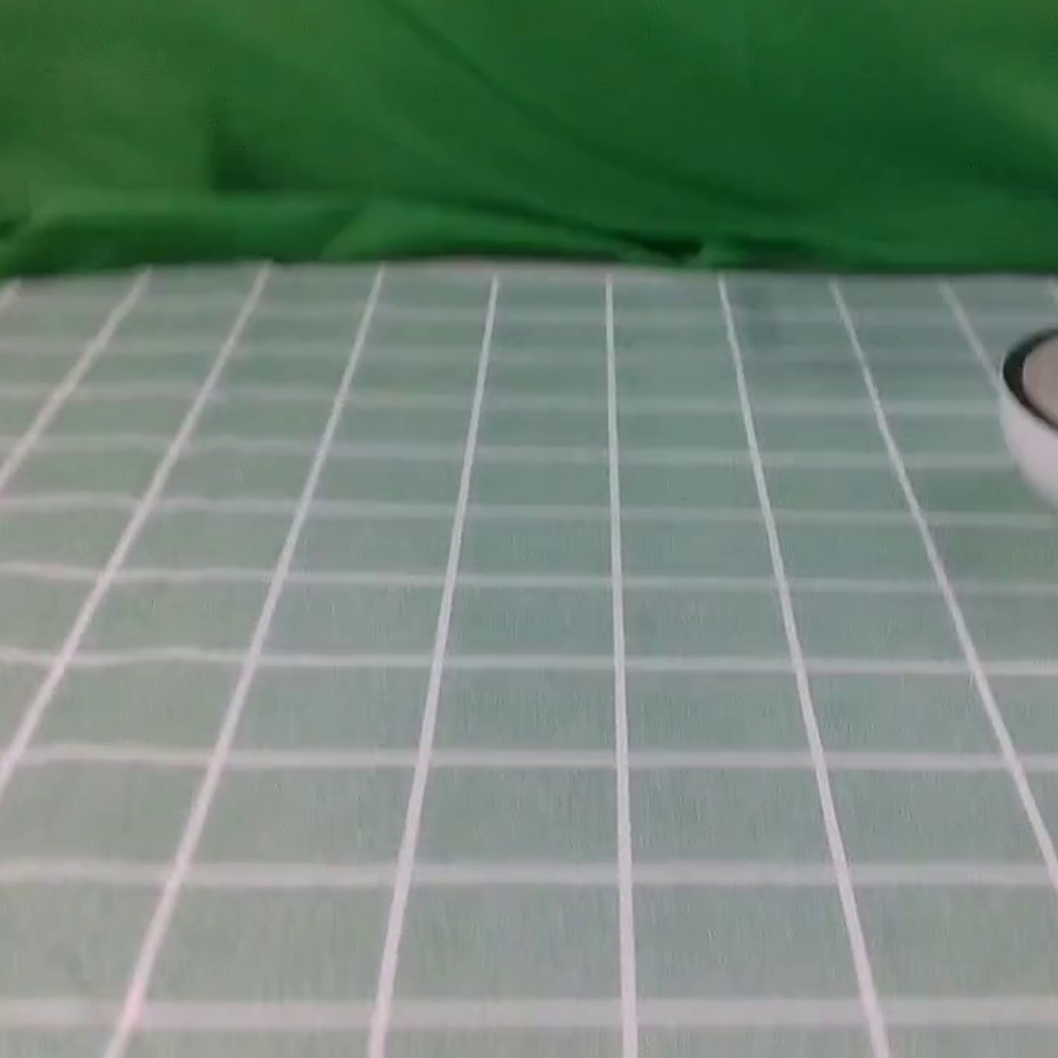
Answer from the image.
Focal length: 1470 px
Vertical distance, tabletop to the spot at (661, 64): 8 centimetres
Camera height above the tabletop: 23 centimetres
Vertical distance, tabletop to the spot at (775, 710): 0 centimetres
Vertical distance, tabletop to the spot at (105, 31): 9 centimetres
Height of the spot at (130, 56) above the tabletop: 8 centimetres
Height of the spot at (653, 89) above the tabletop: 7 centimetres
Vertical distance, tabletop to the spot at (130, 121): 5 centimetres
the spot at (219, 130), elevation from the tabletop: 5 centimetres
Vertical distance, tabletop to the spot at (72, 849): 0 centimetres
